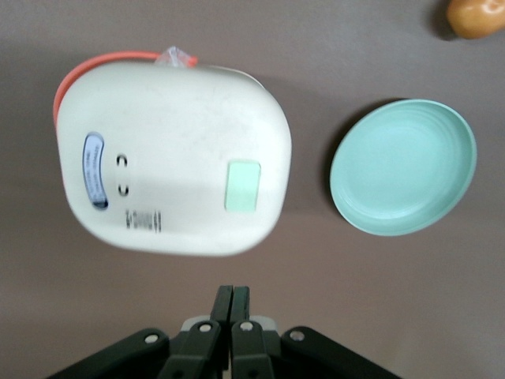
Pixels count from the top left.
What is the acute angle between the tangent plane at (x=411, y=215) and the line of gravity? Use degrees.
64
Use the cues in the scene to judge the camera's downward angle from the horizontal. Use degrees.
66
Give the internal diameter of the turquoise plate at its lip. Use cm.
19
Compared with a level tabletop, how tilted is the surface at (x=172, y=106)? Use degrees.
13
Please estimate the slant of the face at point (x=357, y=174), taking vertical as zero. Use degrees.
87
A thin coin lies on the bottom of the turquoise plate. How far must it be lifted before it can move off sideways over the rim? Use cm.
2
